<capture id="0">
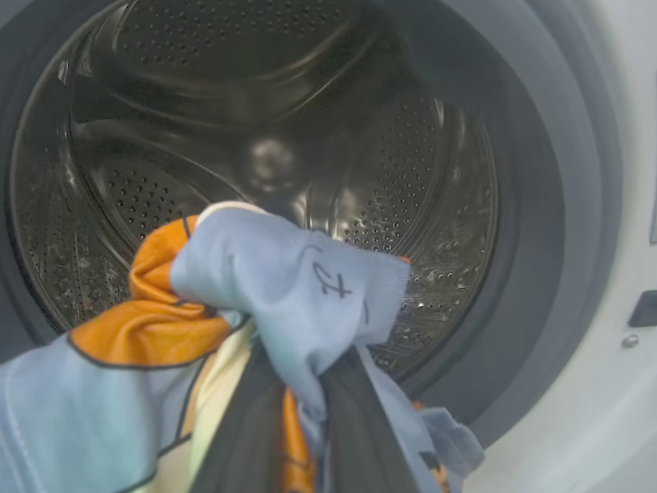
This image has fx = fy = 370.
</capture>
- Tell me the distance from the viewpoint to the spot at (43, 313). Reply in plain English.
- Somewhere near 22.4 centimeters.
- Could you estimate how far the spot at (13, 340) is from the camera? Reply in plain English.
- Close to 19.4 centimeters.
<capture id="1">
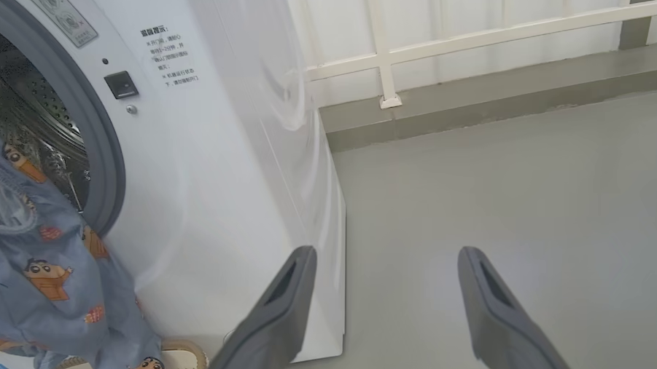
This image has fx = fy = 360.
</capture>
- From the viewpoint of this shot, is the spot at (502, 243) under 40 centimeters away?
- no
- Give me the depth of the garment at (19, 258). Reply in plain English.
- The garment at (19, 258) sits about 40.2 centimeters away.
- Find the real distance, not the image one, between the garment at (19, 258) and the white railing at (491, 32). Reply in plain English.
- Straight line: 118.8 centimeters.
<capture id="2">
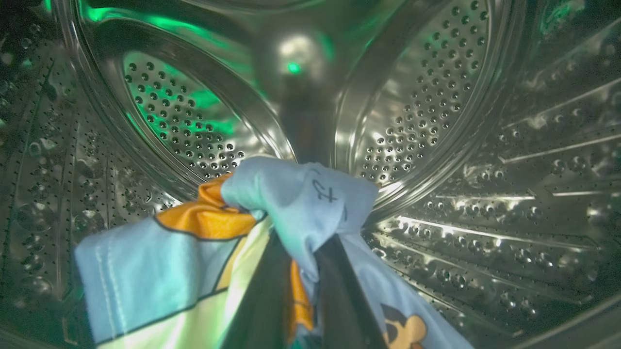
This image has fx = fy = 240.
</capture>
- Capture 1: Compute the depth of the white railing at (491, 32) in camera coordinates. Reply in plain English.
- 105.7 centimeters from the camera.
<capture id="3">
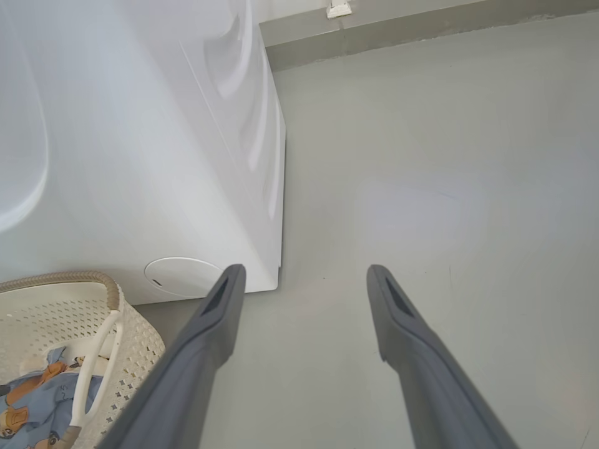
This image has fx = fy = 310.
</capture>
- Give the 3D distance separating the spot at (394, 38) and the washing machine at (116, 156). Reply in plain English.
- The distance is about 83.5 centimeters.
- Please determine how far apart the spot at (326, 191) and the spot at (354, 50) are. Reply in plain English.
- About 51.5 centimeters apart.
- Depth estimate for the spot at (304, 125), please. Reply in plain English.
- The spot at (304, 125) sits about 72.4 centimeters away.
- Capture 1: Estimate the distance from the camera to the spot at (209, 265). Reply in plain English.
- Depth: 44.9 centimeters.
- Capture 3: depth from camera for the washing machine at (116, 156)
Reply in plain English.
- Depth: 25.3 centimeters.
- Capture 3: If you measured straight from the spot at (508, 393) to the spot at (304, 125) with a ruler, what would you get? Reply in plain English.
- roughly 61.5 centimeters
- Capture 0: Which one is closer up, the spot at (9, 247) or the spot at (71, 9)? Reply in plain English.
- The spot at (71, 9) is closer to the camera.
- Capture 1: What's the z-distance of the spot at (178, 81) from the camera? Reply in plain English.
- Close to 32.8 centimeters.
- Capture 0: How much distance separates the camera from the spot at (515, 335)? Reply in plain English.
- Close to 18.9 centimeters.
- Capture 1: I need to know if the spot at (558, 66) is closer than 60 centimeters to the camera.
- no
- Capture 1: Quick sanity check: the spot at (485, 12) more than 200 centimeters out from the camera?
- no
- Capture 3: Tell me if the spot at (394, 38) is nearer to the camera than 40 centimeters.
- no
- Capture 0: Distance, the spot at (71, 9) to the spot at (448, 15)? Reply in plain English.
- It comes to 13.3 centimeters.
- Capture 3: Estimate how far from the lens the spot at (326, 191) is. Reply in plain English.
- 56.9 centimeters from the camera.
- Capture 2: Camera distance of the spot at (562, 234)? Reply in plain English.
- Close to 18.2 centimeters.
